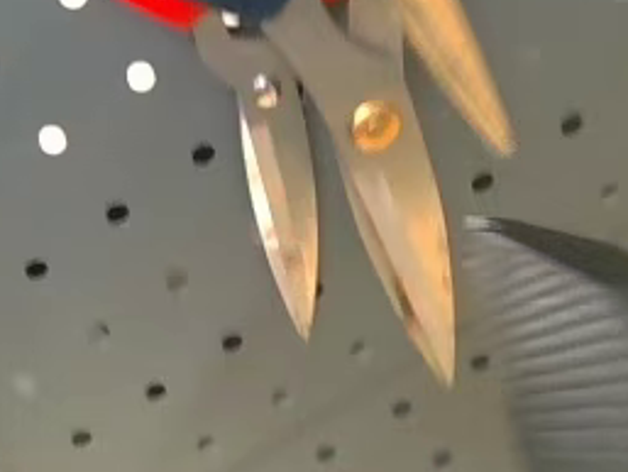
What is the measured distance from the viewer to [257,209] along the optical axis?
0.215 m

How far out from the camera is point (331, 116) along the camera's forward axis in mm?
200

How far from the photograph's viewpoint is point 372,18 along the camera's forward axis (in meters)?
0.190

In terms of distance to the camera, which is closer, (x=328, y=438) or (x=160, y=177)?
(x=160, y=177)

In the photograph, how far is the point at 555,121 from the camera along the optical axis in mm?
238

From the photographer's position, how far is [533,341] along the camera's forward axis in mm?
98

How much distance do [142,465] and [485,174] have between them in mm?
123

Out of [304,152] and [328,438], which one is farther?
[328,438]

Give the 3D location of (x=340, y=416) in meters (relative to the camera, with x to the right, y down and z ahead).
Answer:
(0.006, 0.050, 0.277)

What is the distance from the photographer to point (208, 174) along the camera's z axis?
218 mm

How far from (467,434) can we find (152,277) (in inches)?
4.28

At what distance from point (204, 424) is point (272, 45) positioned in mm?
120

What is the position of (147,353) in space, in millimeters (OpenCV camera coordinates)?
(-43, 30, 249)

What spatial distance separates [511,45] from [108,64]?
9.2 cm

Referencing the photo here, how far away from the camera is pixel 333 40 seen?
18.9 centimetres

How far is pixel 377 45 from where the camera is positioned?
194 mm

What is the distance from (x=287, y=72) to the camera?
0.196 m

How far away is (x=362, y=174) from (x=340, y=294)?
0.153ft

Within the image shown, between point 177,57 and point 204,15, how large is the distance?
14 millimetres

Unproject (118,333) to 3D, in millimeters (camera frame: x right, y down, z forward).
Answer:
(-50, 25, 243)
